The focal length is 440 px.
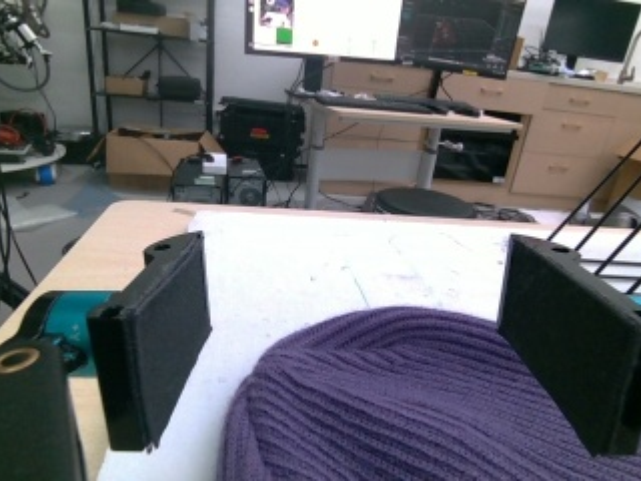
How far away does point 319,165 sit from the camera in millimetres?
1882

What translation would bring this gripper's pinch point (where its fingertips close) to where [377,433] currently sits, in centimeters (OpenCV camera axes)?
(1.3, 6.2, 4.2)

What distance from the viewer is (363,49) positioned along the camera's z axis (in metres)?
1.713

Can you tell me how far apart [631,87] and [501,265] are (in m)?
3.188

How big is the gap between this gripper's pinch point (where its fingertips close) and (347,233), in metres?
0.299

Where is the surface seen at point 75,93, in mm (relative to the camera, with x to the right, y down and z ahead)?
(-1607, -964, 2800)

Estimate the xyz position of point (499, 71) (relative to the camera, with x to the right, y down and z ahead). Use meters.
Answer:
(0.783, -0.741, 1.906)

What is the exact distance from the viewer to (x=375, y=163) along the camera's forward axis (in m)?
2.016

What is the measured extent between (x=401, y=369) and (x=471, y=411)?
0.125ft

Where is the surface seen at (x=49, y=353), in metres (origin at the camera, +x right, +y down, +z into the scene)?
(-0.038, 0.016, 0.060)

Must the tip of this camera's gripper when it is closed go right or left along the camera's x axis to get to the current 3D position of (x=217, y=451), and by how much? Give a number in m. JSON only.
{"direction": "left", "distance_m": 0.050}

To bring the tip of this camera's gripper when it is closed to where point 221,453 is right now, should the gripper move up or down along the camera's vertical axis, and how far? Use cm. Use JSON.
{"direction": "down", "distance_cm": 7.0}

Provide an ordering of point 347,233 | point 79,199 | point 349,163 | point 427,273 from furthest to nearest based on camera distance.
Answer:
1. point 79,199
2. point 349,163
3. point 347,233
4. point 427,273

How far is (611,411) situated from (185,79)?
2.991 m

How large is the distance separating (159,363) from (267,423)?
0.326 feet

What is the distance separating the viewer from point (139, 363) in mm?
67

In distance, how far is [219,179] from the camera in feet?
4.921

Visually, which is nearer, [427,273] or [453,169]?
[427,273]

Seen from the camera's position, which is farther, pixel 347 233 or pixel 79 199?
pixel 79 199

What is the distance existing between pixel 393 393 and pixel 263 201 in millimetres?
1595

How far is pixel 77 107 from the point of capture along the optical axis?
9.297ft

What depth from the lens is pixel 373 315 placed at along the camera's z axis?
0.222m

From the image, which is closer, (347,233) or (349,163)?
(347,233)

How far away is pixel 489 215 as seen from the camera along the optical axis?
274.3 cm

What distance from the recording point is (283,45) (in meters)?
1.613

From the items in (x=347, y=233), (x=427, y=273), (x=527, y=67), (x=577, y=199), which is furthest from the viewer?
(x=577, y=199)

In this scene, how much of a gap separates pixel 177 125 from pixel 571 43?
9.036ft
